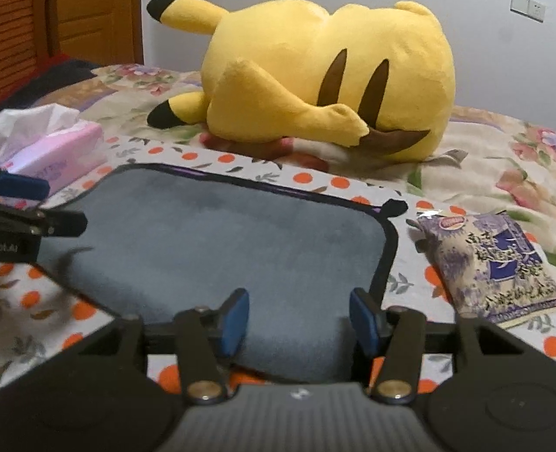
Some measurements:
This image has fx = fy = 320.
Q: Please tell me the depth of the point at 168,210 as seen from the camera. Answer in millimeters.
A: 278 mm
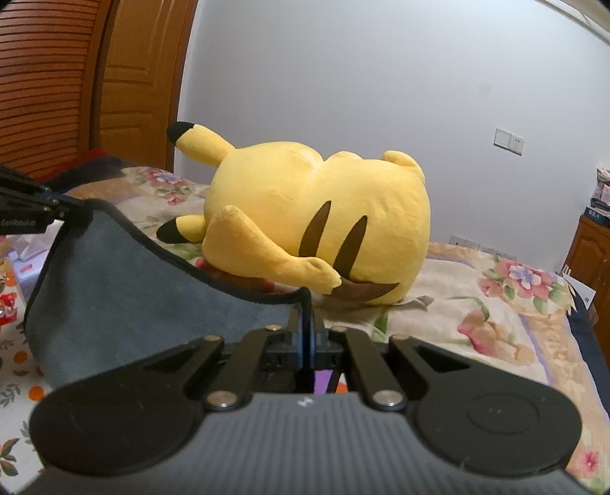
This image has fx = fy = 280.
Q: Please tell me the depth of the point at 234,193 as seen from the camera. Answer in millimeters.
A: 410 mm
